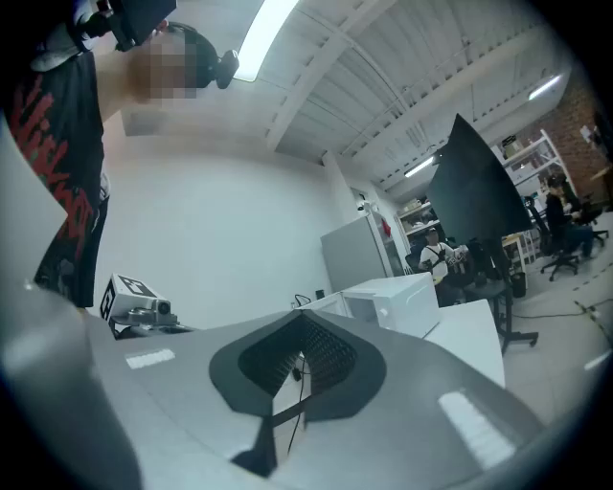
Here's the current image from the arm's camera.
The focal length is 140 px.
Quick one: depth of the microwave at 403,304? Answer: Approximately 1.5 feet
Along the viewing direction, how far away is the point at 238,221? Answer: Approximately 3.9 feet
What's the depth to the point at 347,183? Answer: Approximately 6.5 feet
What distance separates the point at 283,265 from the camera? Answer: Approximately 4.2 feet
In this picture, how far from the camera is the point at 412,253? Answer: Approximately 7.9 feet
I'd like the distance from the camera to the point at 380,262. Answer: Approximately 3.3 feet
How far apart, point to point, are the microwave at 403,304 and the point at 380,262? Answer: Approximately 1.9 feet
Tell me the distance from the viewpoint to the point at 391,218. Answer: Approximately 10.2 feet
